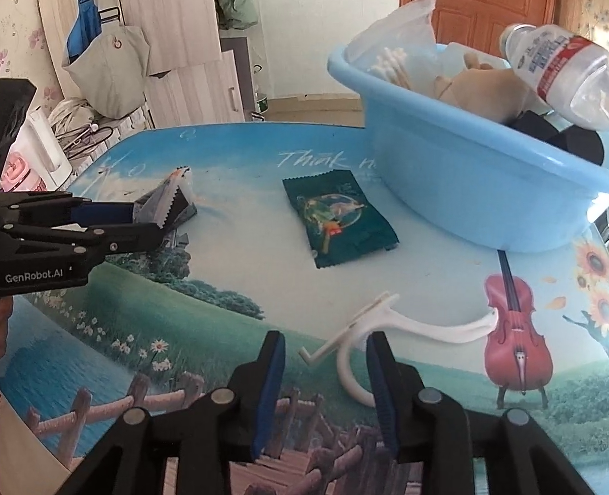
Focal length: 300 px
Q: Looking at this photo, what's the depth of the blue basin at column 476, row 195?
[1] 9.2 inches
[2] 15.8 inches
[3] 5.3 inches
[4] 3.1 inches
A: [3] 5.3 inches
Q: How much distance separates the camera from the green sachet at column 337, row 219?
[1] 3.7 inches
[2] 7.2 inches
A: [2] 7.2 inches
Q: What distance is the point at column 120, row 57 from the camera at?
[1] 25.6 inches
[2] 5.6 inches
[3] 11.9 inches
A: [1] 25.6 inches
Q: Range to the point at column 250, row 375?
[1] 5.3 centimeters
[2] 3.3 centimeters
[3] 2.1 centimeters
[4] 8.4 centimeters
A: [4] 8.4 centimeters
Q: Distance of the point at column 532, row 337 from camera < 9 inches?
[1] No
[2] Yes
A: [2] Yes
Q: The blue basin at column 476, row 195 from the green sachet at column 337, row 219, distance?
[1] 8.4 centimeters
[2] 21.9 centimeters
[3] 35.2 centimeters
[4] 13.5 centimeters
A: [1] 8.4 centimeters
